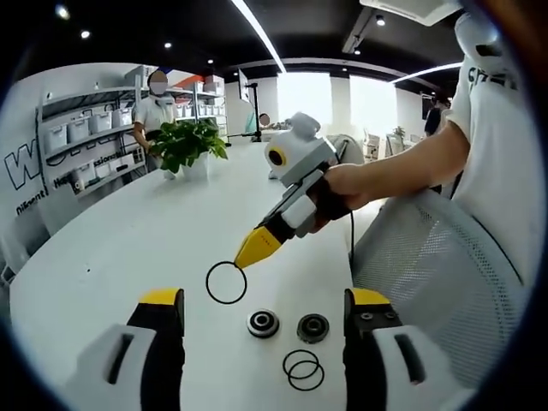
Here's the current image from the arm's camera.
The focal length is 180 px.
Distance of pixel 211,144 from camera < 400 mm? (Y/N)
N
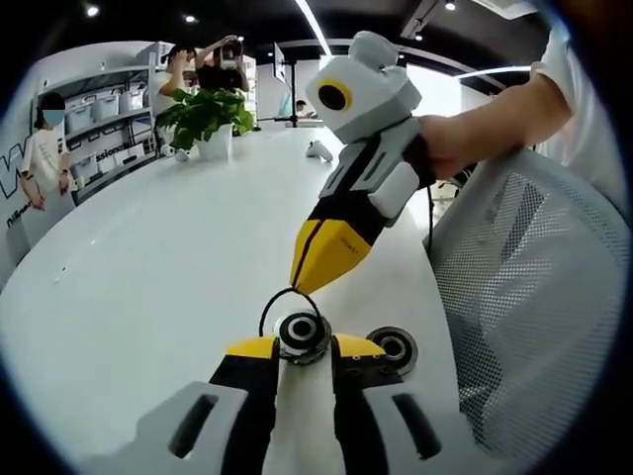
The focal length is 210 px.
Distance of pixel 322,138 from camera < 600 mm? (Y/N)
N
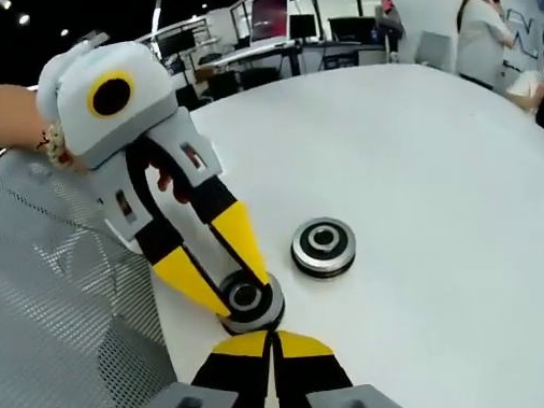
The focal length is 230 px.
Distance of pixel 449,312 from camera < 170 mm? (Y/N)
Y
